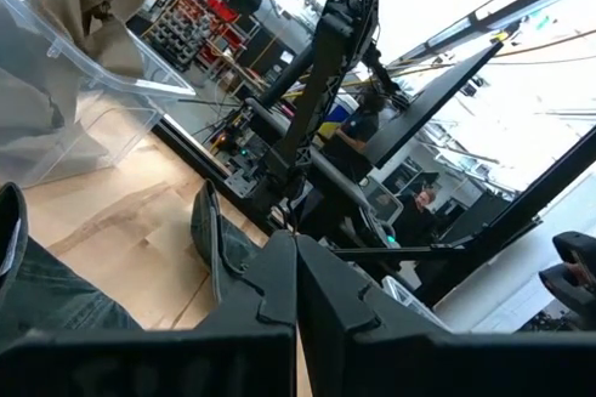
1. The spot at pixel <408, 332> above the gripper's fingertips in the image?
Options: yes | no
no
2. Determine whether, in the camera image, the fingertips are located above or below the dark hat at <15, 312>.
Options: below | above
above
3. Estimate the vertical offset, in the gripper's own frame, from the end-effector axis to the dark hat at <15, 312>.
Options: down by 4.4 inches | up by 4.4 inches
down by 4.4 inches
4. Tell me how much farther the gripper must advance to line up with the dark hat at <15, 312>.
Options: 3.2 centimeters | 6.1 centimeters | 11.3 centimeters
11.3 centimeters
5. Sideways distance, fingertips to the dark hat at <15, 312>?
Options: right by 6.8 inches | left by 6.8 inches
left by 6.8 inches
